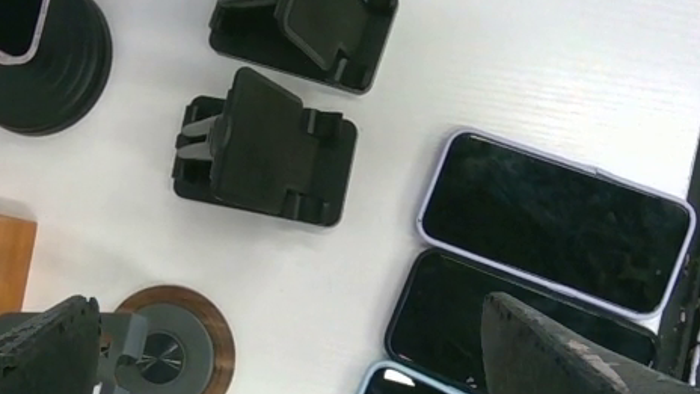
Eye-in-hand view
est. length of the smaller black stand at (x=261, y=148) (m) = 0.108
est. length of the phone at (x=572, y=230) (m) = 0.149
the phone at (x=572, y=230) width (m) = 0.073
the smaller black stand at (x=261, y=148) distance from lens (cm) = 35.0
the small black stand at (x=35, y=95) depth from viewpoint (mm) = 453
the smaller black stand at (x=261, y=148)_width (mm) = 69
